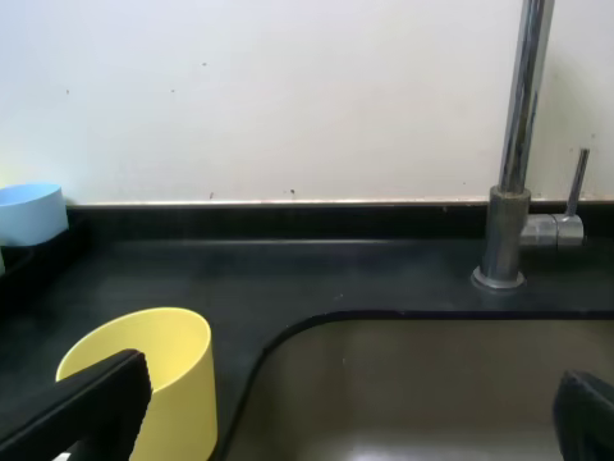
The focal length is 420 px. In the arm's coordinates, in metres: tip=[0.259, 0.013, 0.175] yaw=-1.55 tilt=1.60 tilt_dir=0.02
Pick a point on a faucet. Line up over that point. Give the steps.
Faucet: at (516, 229)
Going straight down, the gripper lands: below the picture
Error right in the picture ~ 0.138 m
Error up in the picture ~ 0.270 m
Picture right, in the arm's axes = (cos(yaw), sin(yaw)) = (cos(-1.55), sin(-1.55)) = (0.021, -1.000)
Picture up, in the arm's axes = (-sin(yaw), cos(yaw)) = (1.000, 0.021)
Move = error right * picture right + error up * picture up = 0.138 * (0.021, -1.000) + 0.270 * (1.000, 0.021) = (0.273, -0.132) m
New position = tip + move = (0.259, 0.013) + (0.273, -0.132) = (0.532, -0.119) m
Distance to move = sqrt(0.273**2 + (-0.132)**2) = 0.303 m
Already lined up (within 0.02 m)? 0.303 >= 0.02, so no
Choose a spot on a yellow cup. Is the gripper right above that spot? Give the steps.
Yellow cup: at (166, 332)
Going straight down, the gripper lands: below the picture
Error right in the picture ~ -0.121 m
Error up in the picture ~ 0.128 m
Picture right, in the arm's axes = (cos(yaw), sin(yaw)) = (cos(-1.55), sin(-1.55)) = (0.021, -1.000)
Picture up, in the arm's axes = (-sin(yaw), cos(yaw)) = (1.000, 0.021)
Move = error right * picture right + error up * picture up = -0.121 * (0.021, -1.000) + 0.128 * (1.000, 0.021) = (0.125, 0.124) m
New position = tip + move = (0.259, 0.013) + (0.125, 0.124) = (0.384, 0.137) m
Distance to move = sqrt(0.125**2 + 0.124**2) = 0.176 m
Lined up (within 0.02 m)? 0.176 >= 0.02, so no
